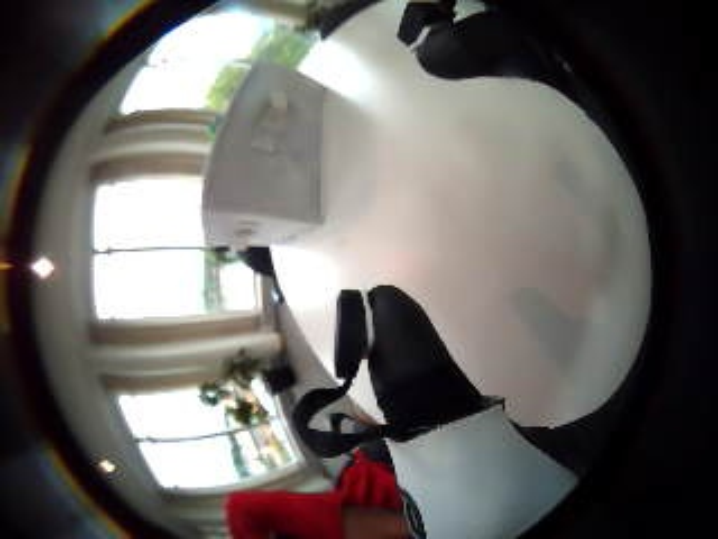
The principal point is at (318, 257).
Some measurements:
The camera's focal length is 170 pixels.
Operator: What's the range from the camera to the spot at pixel (x=463, y=252)?
Robot: 11.5 cm
Operator: what is distance of the spot at pixel (x=176, y=333) to the camera
Robot: 172.1 cm
Operator: Checking: how far is the spot at pixel (x=467, y=304) from my camera right now?
Robot: 11.0 cm
